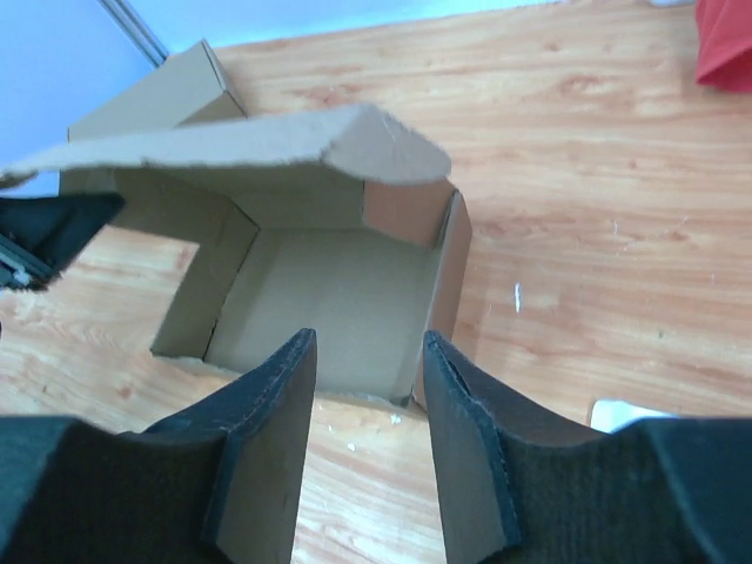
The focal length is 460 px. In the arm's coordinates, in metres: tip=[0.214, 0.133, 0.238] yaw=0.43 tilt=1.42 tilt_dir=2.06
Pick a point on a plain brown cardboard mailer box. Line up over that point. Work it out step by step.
Plain brown cardboard mailer box: pixel (327, 222)
Where the gripper would land: (468, 460)
Offset right in the picture ~ -0.122 m
Offset up in the picture ~ 0.242 m
Picture right, in the arm's axes = (cos(yaw), sin(yaw)) = (cos(0.43), sin(0.43)) = (0.909, 0.417)
Picture up, in the arm's axes = (-sin(yaw), cos(yaw)) = (-0.417, 0.909)
Move = offset right * picture right + offset up * picture up = -0.122 * (0.909, 0.417) + 0.242 * (-0.417, 0.909) = (-0.212, 0.169) m
Goal = tip + move = (0.214, 0.133) + (-0.212, 0.169) = (0.002, 0.302) m
Length of the move = sqrt((-0.212)**2 + 0.169**2) = 0.271 m
Lined up to begin with (within 0.02 m)? 0.271 >= 0.02, so no
